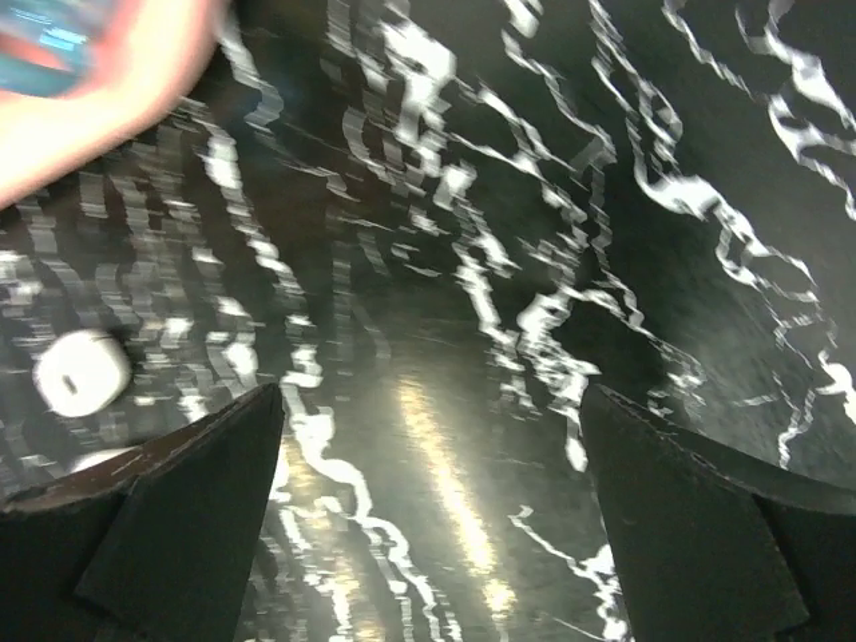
Check whether the case at (80,371) measures more than 33 mm from side to side. Reply YES or NO. YES.
Please report the distance between the lens and the case at (80,371). [mm] It's 311 mm away.
